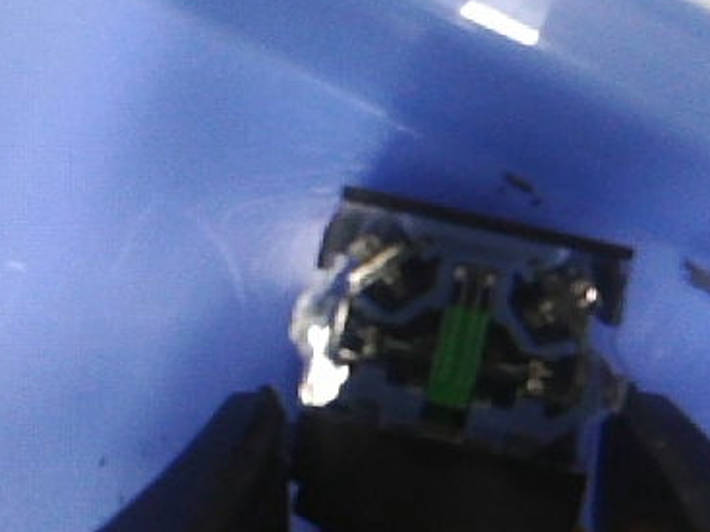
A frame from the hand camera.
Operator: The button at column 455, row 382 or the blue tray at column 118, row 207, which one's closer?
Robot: Of the blue tray at column 118, row 207 and the button at column 455, row 382, the camera is closer to the button.
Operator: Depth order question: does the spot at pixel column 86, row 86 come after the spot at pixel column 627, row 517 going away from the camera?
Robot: Yes
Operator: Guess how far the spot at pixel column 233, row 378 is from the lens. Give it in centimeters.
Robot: From the lens, the spot at pixel column 233, row 378 is about 14.0 centimetres away.
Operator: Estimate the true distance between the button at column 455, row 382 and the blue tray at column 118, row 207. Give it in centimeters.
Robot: The segment joining the button at column 455, row 382 and the blue tray at column 118, row 207 has a length of 5.9 centimetres.
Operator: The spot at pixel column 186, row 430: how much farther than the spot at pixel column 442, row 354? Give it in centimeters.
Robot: Relative to the spot at pixel column 442, row 354, the spot at pixel column 186, row 430 is further back by 3.4 centimetres.
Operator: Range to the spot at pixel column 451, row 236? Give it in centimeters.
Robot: The scene depth at the spot at pixel column 451, row 236 is 11.1 centimetres.
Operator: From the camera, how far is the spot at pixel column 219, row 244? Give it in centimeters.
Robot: The scene depth at the spot at pixel column 219, row 244 is 13.8 centimetres.
